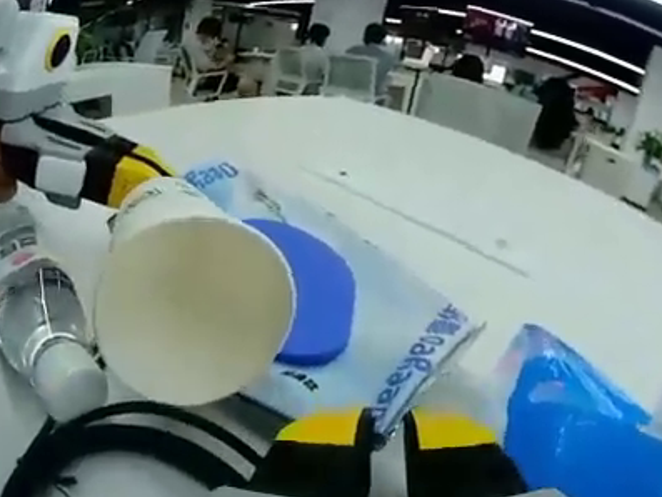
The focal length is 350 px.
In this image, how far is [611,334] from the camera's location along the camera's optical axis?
22.0cm

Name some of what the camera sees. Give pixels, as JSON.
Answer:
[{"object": "white-and-blue plastic wipes pack", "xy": [374, 331]}]

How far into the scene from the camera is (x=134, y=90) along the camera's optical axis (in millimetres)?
1696

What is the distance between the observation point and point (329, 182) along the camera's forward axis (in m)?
0.40

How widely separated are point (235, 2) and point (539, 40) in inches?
173.71

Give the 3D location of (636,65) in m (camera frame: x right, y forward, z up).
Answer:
(4.120, 3.040, 2.634)

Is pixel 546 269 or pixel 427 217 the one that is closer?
pixel 546 269

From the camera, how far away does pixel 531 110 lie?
1.14 metres

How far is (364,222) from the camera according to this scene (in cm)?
32.6

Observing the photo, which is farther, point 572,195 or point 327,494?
point 572,195

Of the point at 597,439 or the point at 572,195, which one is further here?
the point at 572,195

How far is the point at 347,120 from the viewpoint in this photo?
734mm

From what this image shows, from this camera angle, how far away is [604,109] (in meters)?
3.64

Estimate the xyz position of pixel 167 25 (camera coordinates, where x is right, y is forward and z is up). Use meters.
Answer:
(-2.622, 4.200, 3.338)

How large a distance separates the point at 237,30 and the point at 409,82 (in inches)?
108.67

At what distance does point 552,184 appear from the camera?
1.961 ft

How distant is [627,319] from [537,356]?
22.2 cm

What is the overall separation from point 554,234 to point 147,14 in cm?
597.9
